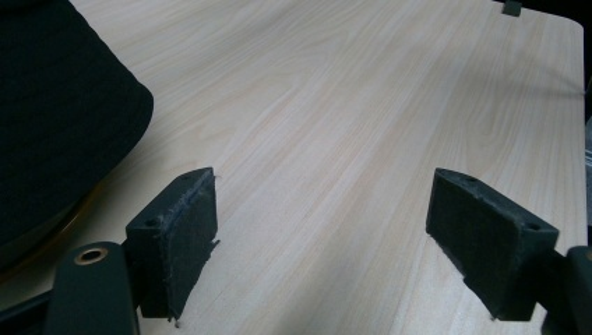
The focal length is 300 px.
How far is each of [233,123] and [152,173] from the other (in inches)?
2.75

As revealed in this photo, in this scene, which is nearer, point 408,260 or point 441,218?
point 441,218

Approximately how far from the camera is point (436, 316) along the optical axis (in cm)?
15.1

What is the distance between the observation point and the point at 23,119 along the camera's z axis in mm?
114

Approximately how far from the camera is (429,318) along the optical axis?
0.493 feet

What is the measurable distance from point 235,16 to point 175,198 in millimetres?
340

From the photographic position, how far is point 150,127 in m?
0.229

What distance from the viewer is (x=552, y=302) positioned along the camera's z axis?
0.209ft

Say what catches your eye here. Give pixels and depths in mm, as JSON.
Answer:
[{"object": "brim", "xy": [63, 119], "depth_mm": 126}]

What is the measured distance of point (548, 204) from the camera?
200 millimetres

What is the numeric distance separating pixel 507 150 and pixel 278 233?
0.618ft

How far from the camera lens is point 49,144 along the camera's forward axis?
0.397 feet

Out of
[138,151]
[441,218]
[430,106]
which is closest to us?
[441,218]

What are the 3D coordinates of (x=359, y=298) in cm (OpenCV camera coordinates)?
(3.3, 6.7, 15.5)

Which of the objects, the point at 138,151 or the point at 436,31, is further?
the point at 436,31

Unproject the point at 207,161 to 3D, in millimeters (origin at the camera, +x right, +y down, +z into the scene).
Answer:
(-62, -5, 210)

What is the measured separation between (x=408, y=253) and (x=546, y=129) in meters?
0.183

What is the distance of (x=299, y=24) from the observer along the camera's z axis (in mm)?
350
